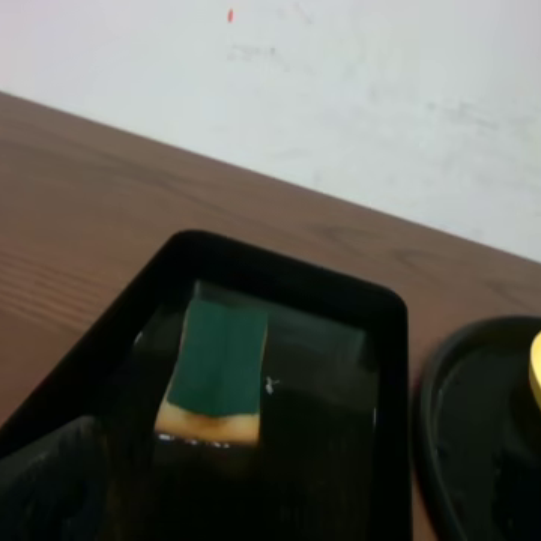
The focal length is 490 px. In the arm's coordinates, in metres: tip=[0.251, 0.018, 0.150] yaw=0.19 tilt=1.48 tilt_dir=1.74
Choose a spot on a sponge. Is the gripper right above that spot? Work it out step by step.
Sponge: at (211, 400)
Spot straight below the gripper: below the picture
Error right in the picture ≈ -0.027 m
Error up in the picture ≈ 0.126 m
Picture right, in the arm's axes = (cos(yaw), sin(yaw)) = (cos(0.19), sin(0.19)) = (0.982, 0.189)
Picture up, in the arm's axes = (-sin(yaw), cos(yaw)) = (-0.189, 0.982)
Move = error right × picture right + error up × picture up = -0.027 × (0.982, 0.189) + 0.126 × (-0.189, 0.982) = (-0.050, 0.119) m
Target = tip + move = (0.251, 0.018) + (-0.050, 0.119) = (0.201, 0.137) m
Distance to move = √((-0.050)² + 0.119²) = 0.129 m
Lined up (within 0.02 m)? 0.129 ≥ 0.02, so no
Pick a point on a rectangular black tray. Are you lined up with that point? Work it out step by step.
Rectangular black tray: at (317, 486)
Spot straight below the gripper: below the picture
Error right in the picture ≈ 0.042 m
Error up in the picture ≈ 0.105 m
Picture right, in the arm's axes = (cos(yaw), sin(yaw)) = (cos(0.19), sin(0.19)) = (0.982, 0.189)
Picture up, in the arm's axes = (-sin(yaw), cos(yaw)) = (-0.189, 0.982)
Move = error right × picture right + error up × picture up = 0.042 × (0.982, 0.189) + 0.105 × (-0.189, 0.982) = (0.021, 0.111) m
Target = tip + move = (0.251, 0.018) + (0.021, 0.111) = (0.272, 0.129) m
Distance to move = √(0.021² + 0.111²) = 0.113 m
Lined up (within 0.02 m)? 0.113 ≥ 0.02, so no
